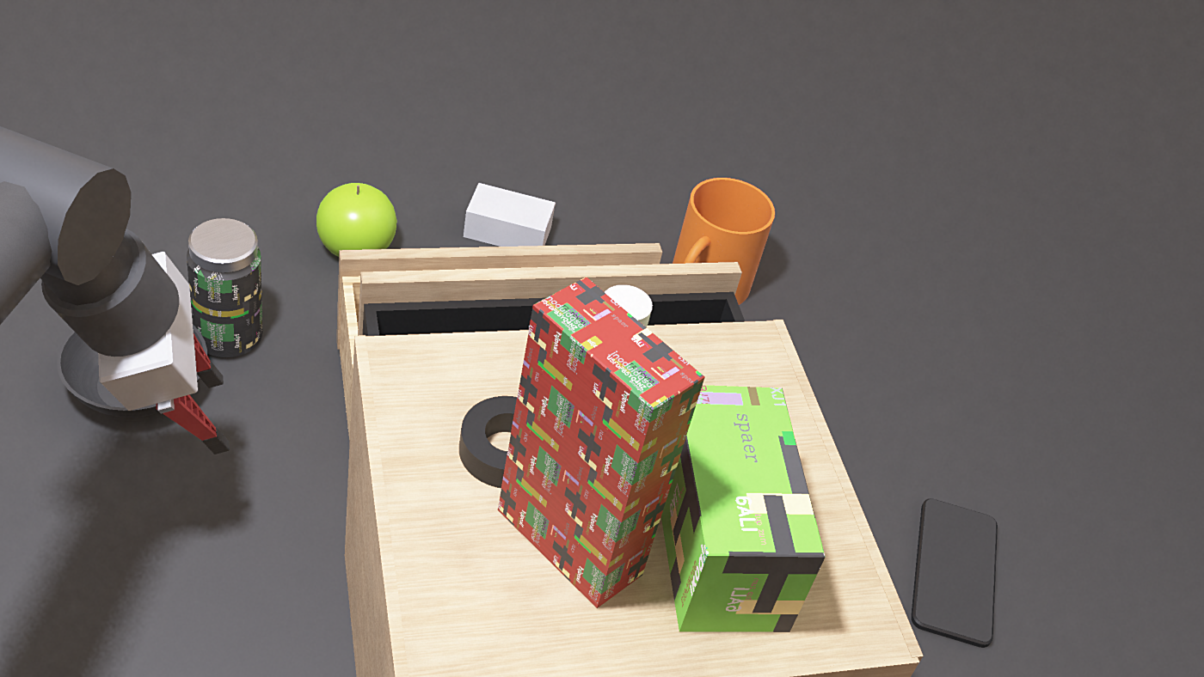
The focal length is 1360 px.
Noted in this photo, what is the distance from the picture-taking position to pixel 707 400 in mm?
827

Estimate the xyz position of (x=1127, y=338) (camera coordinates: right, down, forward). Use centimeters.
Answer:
(56.4, 0.0, 145.7)

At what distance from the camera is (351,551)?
1.033 meters

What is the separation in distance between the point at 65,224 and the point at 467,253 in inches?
18.37

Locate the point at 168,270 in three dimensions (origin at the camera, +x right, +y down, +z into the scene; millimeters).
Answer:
(-302, -48, 946)

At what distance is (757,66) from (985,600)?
80.1cm

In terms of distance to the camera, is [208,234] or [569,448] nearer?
[569,448]

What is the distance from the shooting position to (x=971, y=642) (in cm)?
114.0

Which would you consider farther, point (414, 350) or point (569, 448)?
point (414, 350)

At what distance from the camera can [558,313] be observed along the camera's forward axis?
0.713 m

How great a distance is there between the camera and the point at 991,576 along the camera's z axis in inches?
46.80

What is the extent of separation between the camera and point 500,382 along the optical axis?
917 mm

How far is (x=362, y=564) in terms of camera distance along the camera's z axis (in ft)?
3.070

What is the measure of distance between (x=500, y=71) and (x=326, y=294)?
17.20 inches

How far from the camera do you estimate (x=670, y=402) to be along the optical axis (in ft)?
2.254

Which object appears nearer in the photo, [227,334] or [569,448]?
[569,448]

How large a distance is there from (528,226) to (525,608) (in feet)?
2.099
